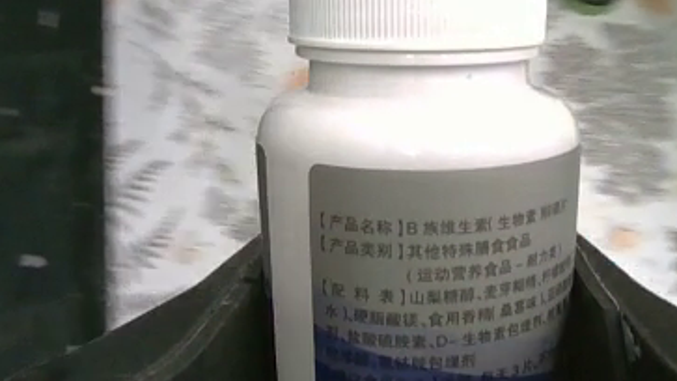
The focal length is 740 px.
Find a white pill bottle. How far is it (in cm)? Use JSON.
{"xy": [418, 174], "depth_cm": 9.3}
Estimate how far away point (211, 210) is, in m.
0.383
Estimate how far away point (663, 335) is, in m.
0.091
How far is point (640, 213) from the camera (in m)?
0.417
